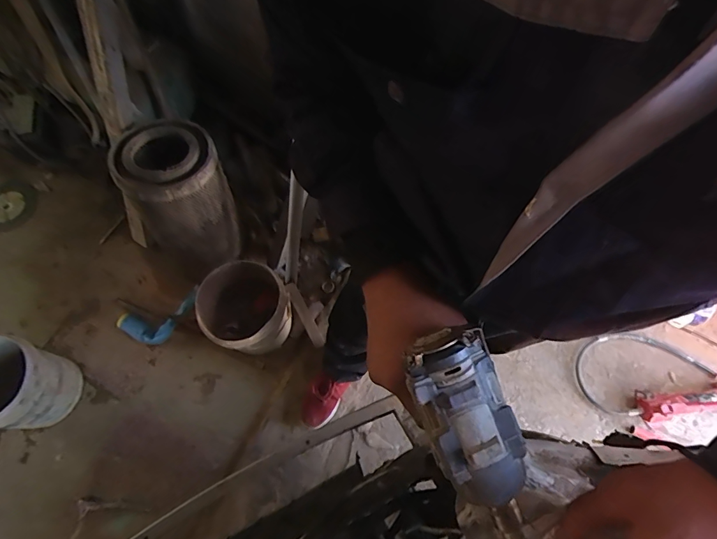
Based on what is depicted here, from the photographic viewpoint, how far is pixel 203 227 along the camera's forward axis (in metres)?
1.24

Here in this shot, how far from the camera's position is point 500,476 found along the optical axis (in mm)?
273

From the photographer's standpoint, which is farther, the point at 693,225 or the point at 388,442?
the point at 388,442

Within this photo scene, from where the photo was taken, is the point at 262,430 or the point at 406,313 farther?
the point at 262,430

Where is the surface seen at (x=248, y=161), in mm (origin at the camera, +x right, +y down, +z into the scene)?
(-413, -406, 1499)

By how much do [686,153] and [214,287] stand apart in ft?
3.92

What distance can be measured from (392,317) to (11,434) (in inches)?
63.59

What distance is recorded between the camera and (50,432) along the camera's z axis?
4.359ft

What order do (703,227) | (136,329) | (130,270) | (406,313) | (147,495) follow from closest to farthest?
1. (703,227)
2. (406,313)
3. (147,495)
4. (136,329)
5. (130,270)

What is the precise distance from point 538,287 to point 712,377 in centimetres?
149.3

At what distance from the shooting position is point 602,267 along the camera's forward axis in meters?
0.24

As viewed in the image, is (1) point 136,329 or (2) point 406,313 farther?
(1) point 136,329

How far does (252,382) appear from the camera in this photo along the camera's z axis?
133.0 cm

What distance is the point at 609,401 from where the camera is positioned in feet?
4.23

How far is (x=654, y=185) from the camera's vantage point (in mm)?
196

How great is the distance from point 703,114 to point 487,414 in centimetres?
20.2

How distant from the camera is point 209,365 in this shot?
54.19 inches

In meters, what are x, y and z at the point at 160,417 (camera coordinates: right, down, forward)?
(-0.642, 0.481, 1.293)

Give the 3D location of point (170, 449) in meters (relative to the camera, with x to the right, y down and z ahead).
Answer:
(-0.598, 0.570, 1.266)

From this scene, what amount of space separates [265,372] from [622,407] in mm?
1170

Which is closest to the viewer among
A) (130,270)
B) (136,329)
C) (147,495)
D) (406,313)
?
(406,313)

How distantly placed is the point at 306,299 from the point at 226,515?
2.322ft

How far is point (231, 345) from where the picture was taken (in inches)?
45.40
